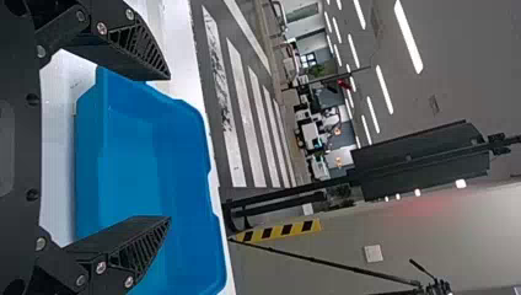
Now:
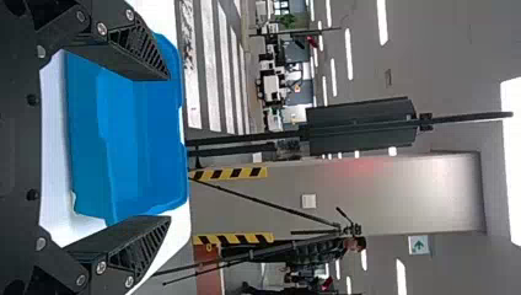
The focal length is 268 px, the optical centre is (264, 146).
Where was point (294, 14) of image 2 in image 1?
[321, 63]
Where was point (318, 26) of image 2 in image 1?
[347, 69]
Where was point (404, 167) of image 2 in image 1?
[484, 200]
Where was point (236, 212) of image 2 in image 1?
[293, 273]
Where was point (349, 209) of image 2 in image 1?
[426, 260]
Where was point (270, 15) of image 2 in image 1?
[299, 68]
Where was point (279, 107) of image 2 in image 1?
[322, 153]
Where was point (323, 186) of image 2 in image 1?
[388, 233]
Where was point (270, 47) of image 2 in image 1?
[304, 97]
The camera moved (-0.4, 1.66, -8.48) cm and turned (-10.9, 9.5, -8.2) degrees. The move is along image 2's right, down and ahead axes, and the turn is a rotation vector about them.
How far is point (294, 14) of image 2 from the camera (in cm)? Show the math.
In image 1: (321, 63)
Lens distortion: small
Without the rotation = (321, 63) rotated by (10.9, -9.5, 8.2) degrees = (294, 13)
Disparity in y = 13 - 14 = -1 px, too small to triangulate
Depth ≈ 712.1 cm
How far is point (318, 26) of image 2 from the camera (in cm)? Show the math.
In image 1: (347, 69)
Lens distortion: small
Without the rotation = (347, 69) rotated by (10.9, -9.5, 8.2) degrees = (318, 25)
Disparity in y = 25 - 26 = -1 px, too small to triangulate
Depth ≈ 705.1 cm
